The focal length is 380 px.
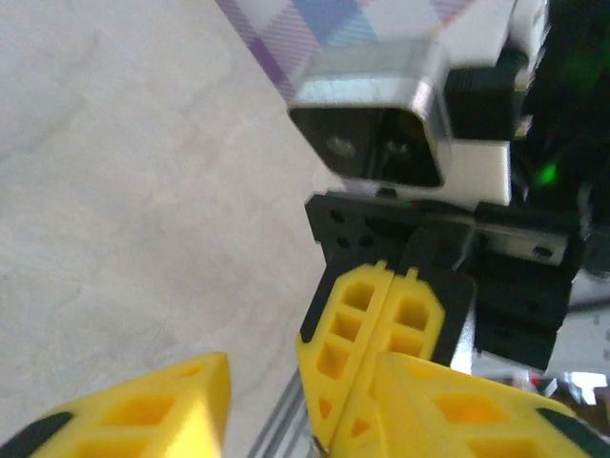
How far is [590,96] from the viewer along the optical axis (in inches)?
5.75

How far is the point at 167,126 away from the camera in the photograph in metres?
0.457

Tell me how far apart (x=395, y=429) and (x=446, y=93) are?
7.9cm

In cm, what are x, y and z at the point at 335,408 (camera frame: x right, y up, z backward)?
(1.1, -5.5, -11.4)

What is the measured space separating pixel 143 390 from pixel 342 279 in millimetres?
79

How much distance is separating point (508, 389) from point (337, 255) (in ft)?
0.257

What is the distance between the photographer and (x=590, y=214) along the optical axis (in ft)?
0.600

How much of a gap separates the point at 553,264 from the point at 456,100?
0.253 ft

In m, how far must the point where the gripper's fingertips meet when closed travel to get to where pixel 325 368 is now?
0.035

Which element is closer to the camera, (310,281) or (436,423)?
(436,423)

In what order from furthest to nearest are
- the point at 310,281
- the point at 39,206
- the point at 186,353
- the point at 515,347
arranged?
the point at 310,281 → the point at 186,353 → the point at 39,206 → the point at 515,347

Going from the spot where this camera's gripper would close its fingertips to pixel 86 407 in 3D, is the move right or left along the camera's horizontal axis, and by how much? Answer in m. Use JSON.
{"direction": "left", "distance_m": 0.038}

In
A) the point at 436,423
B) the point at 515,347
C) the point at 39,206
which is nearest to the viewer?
the point at 436,423

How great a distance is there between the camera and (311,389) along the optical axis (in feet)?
0.394

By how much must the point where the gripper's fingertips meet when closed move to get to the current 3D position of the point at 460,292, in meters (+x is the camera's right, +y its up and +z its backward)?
(0.049, 0.016, -0.023)

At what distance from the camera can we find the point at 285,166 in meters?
0.584

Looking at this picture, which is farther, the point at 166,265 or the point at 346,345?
the point at 166,265

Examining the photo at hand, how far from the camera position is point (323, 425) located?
113 millimetres

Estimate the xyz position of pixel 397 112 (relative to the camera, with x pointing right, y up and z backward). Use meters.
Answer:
(0.024, 0.029, -0.090)

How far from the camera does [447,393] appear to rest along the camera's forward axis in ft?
0.232

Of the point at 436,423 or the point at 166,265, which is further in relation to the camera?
the point at 166,265

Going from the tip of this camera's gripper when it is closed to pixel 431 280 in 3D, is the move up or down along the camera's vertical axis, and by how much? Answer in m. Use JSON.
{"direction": "up", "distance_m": 0.019}

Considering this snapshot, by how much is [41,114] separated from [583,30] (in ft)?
1.382

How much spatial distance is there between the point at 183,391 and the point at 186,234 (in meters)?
0.372

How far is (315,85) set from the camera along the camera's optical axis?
0.102 m

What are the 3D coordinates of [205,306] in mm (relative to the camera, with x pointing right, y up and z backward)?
(-104, -84, -413)

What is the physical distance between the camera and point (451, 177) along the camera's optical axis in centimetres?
13.2
